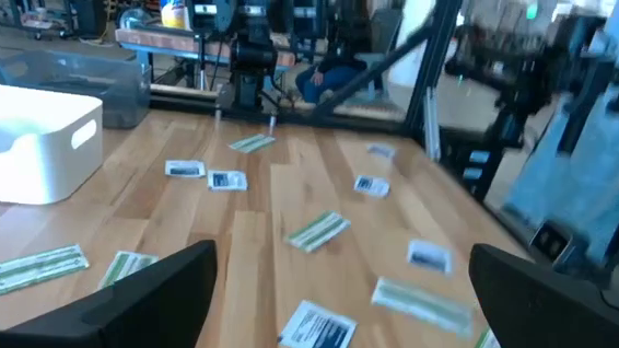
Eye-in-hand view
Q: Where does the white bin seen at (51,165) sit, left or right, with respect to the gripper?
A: Going by the photo, left.
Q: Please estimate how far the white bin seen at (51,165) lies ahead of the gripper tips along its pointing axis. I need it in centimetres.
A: About 24.5 cm along the axis.
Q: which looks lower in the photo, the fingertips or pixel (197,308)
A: Pixel (197,308) is lower in the photo.
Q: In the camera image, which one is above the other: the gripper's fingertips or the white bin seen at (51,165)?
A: The white bin seen at (51,165) appears above the gripper's fingertips in the camera image.
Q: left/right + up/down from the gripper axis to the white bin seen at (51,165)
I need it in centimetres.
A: Move the gripper 27.8 cm left and 3.2 cm down.
